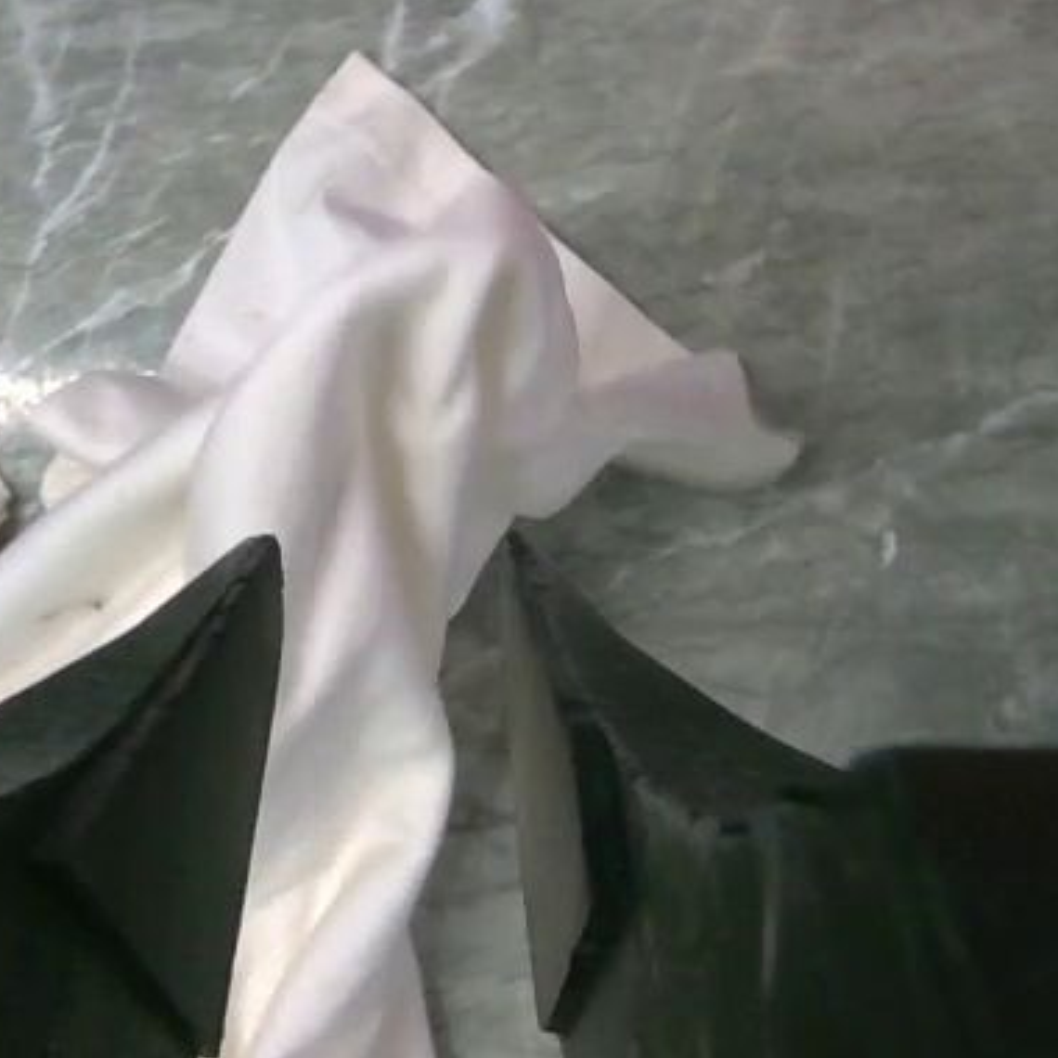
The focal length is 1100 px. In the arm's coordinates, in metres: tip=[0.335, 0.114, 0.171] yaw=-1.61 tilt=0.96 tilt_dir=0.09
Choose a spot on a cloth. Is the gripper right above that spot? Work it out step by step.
Cloth: pixel (399, 374)
Where the gripper would land: (464, 552)
Gap right in the picture: about -0.010 m
Gap up in the picture: about 0.034 m
Picture right, in the arm's axes = (cos(yaw), sin(yaw)) = (cos(-1.61), sin(-1.61)) = (-0.039, -0.999)
Picture up, in the arm's axes = (-sin(yaw), cos(yaw)) = (0.999, -0.039)
Move = gap right * picture right + gap up * picture up = -0.010 * (-0.039, -0.999) + 0.034 * (0.999, -0.039) = (0.034, 0.009) m
Goal = tip + move = (0.335, 0.114) + (0.034, 0.009) = (0.369, 0.123) m
Distance to move = sqrt(0.034^2 + 0.009^2) = 0.035 m
Lined up (within 0.02 m)? 0.035 >= 0.02, so no
